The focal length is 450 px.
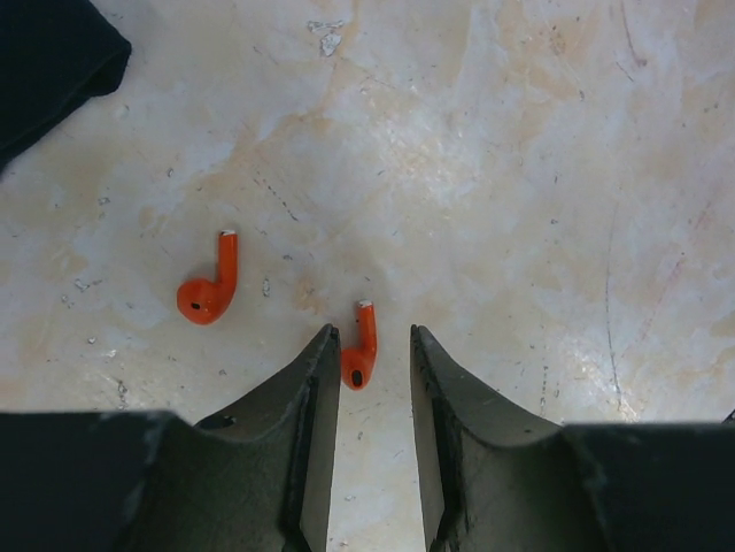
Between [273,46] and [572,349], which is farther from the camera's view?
[572,349]

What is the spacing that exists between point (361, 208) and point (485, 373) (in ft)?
0.291

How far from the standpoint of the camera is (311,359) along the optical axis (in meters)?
0.109

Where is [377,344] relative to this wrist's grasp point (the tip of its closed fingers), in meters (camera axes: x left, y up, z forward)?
(-0.001, -0.007, 0.025)

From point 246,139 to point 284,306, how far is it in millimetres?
59

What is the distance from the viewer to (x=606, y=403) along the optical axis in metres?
0.213

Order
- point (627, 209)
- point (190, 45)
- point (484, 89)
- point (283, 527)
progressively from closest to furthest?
point (283, 527) → point (190, 45) → point (484, 89) → point (627, 209)

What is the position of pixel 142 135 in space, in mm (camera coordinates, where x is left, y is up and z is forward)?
(73, 45, 140)

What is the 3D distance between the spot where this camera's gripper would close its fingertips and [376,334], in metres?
0.022

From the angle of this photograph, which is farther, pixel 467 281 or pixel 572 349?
pixel 572 349

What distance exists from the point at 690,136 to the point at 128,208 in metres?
0.226

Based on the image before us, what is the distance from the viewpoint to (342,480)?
0.185 meters

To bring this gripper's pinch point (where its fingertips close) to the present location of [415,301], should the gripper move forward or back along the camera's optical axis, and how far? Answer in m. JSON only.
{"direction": "forward", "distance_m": 0.027}

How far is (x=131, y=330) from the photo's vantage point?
0.497 ft

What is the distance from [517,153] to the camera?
0.174m

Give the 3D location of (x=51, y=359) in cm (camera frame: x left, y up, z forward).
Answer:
(10.7, -2.7, 14.7)

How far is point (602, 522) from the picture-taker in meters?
0.030

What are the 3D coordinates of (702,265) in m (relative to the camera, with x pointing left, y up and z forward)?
(-0.156, 0.005, 0.210)

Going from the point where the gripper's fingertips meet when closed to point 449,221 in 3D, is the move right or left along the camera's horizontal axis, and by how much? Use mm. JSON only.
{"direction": "right", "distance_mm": 28}

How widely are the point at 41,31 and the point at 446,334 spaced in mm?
156

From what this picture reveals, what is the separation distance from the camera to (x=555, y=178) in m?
0.181

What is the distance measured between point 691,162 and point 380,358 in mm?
162

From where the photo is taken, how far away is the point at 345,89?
0.502 ft

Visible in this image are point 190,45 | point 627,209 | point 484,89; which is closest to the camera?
point 190,45

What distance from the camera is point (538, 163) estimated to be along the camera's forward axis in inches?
6.98

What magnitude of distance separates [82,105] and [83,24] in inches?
1.02
